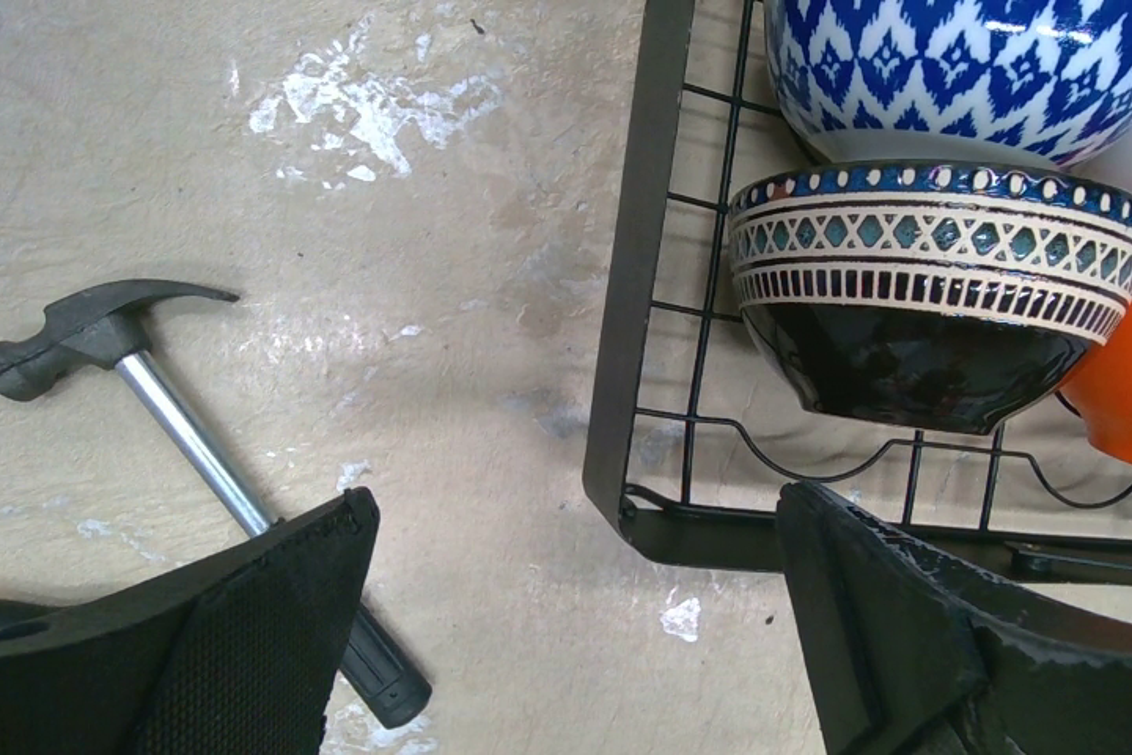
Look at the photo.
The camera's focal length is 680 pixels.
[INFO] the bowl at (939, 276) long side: 9cm
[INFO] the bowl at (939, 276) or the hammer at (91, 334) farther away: The hammer
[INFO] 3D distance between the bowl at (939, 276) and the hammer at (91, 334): 22cm
